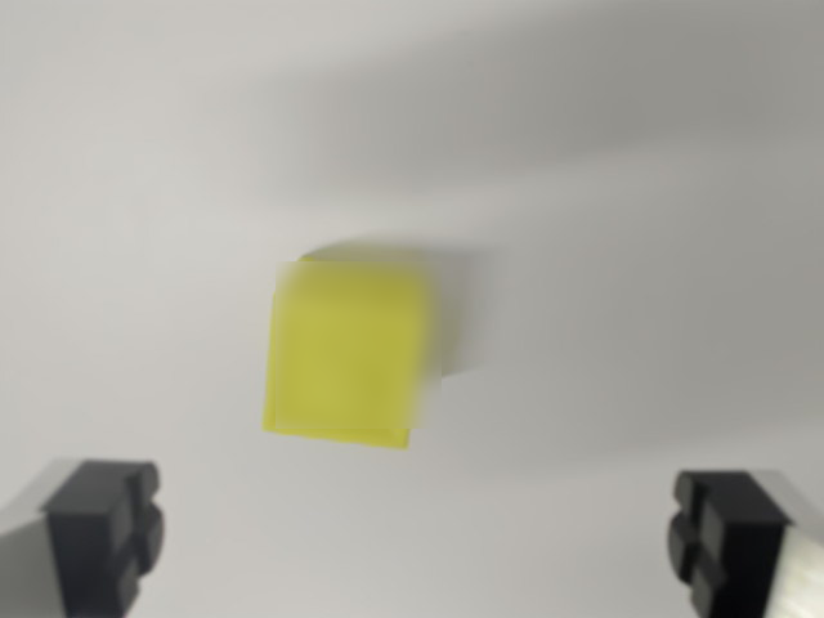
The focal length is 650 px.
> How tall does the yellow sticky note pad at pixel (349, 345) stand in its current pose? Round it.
0.06 m
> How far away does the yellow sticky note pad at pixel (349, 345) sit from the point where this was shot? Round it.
0.23 m
